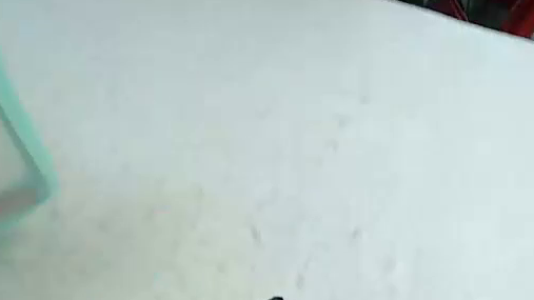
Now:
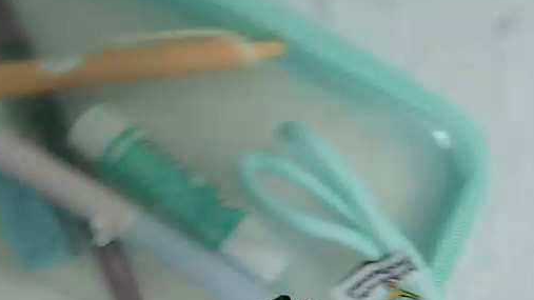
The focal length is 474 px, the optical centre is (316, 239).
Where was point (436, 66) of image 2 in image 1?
[323, 245]
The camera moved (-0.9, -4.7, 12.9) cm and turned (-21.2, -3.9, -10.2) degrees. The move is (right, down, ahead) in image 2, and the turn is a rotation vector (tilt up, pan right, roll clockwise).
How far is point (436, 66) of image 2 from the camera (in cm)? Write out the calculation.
In image 1: (323, 245)
Lens distortion: small
Without the rotation = (323, 245) rotated by (21.2, 3.9, 10.2) degrees = (372, 67)
Parallax in x = 372 − 436 = -64 px
Pixels from centre = 372 − 316 = 56 px
Depth = (focal length × move right − pixels from centre × move ahead) / parallax = (474 × (-0.9) − 56 × 12.9) / (-64) = (-426.6 − 722.4) / (-64) = -1149 / (-64) = 18.0 cm
